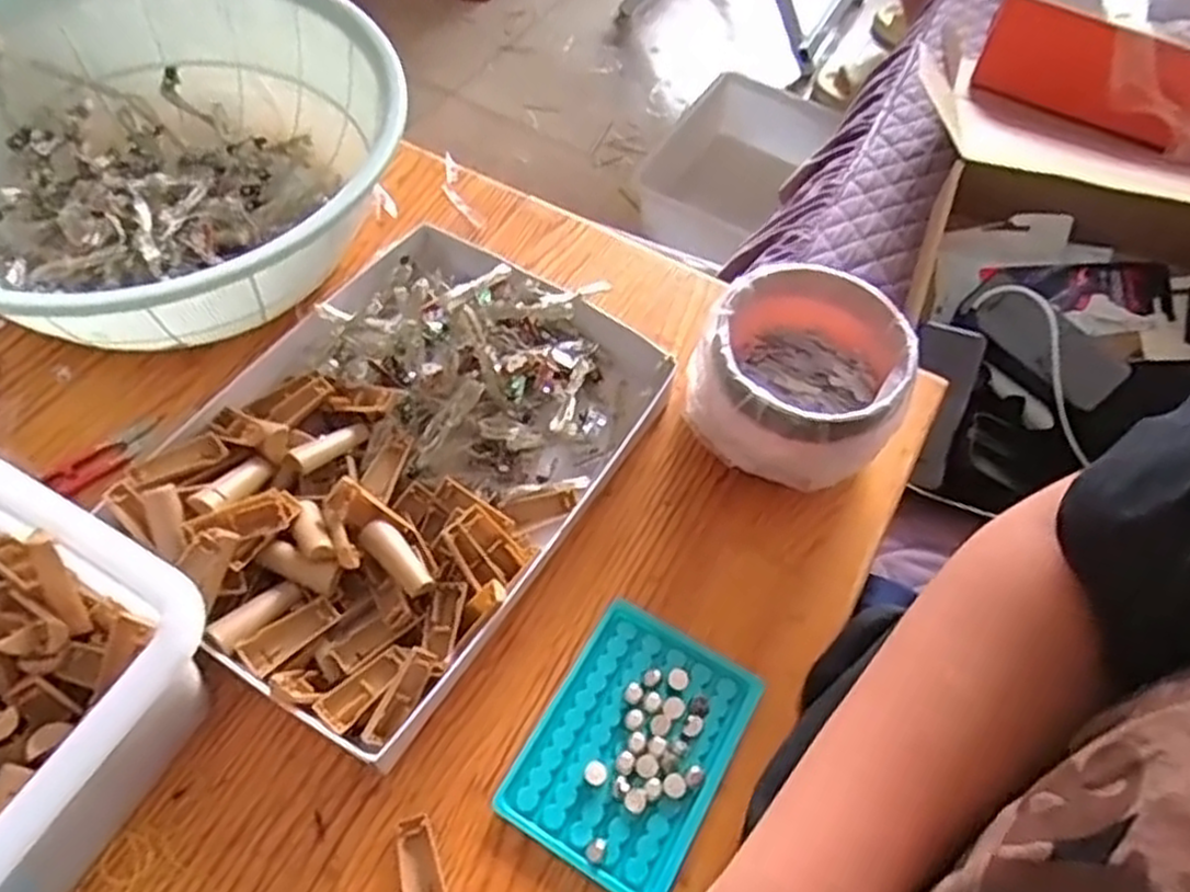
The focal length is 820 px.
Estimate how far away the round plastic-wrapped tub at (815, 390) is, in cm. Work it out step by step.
Edge pixels: (688, 375), (917, 375)
Physical size ~ 14.4 cm
Size in pixels = 917 - 688 = 229 px
Depth = focal length * physical size / size in pixels = 820 * 14.4 / 229 = 51.6 cm
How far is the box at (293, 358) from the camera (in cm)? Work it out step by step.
Edge pixels: (608, 311), (300, 723)
Physical size ~ 30.7 cm
Size in pixels = sqrt((608 - 300)**2 + (723 - 311)**2) = 514 px
Depth = focal length * physical size / size in pixels = 820 * 30.7 / 514 = 49.0 cm
